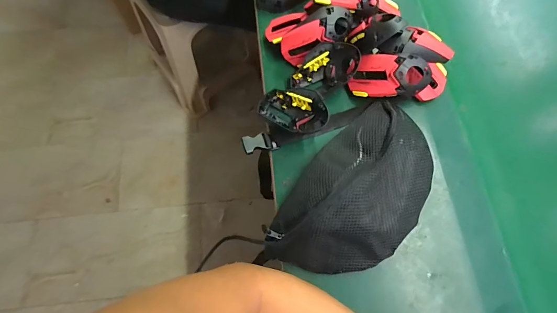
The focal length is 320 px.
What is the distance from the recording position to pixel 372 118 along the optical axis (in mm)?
483

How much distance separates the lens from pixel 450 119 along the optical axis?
487 mm

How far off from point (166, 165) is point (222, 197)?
25.7 cm

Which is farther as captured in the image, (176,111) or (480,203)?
(176,111)

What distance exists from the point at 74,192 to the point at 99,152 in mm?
174

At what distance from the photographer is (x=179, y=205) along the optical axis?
1.179m

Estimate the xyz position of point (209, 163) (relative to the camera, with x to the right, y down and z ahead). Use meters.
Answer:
(-0.264, 0.027, 1.199)

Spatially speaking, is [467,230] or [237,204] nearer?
[467,230]

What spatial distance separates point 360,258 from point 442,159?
7.69 inches

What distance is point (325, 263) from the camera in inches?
16.14

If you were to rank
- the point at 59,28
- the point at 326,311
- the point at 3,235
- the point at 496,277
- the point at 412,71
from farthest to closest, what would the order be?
the point at 59,28 → the point at 3,235 → the point at 412,71 → the point at 496,277 → the point at 326,311

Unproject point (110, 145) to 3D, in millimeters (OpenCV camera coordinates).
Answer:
(-650, -42, 1221)

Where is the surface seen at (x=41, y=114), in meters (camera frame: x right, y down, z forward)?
(-0.946, -0.168, 1.257)

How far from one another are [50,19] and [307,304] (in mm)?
1492

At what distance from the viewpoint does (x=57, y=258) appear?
105.7 cm

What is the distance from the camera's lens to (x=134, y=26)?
4.271 feet

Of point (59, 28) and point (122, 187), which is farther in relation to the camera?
point (59, 28)

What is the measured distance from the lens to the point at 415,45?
1.550ft

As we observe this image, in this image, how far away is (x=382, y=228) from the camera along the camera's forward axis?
396 mm

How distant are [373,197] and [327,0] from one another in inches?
12.12

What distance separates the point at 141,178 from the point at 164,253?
0.297 metres

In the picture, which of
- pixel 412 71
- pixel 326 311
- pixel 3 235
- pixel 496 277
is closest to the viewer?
pixel 326 311

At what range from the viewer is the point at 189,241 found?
1.102 meters
